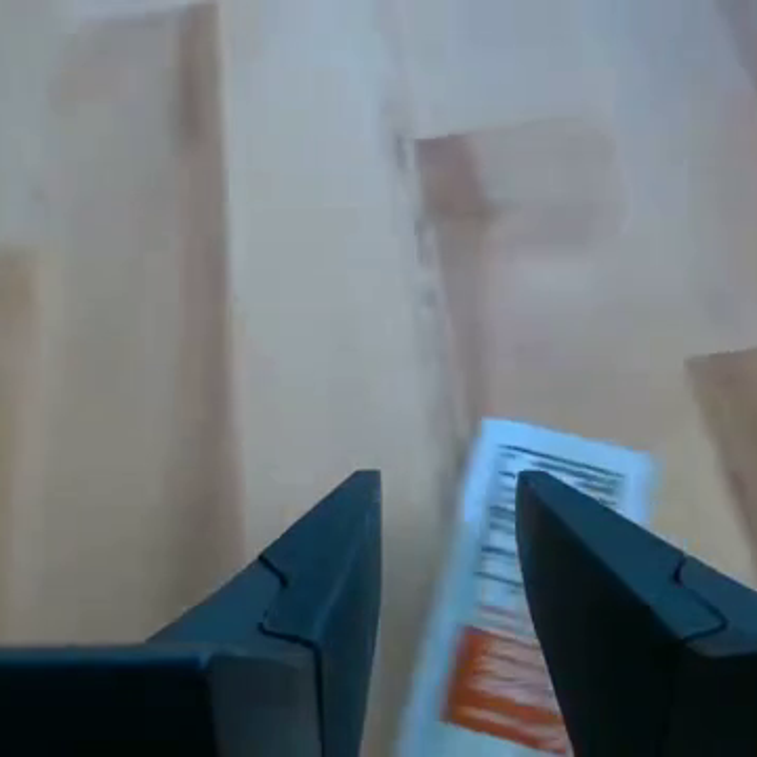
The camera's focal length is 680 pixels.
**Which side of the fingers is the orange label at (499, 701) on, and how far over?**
For the orange label at (499, 701): 0.9 centimetres to the right.

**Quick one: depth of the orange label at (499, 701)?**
Around 12.8 centimetres.

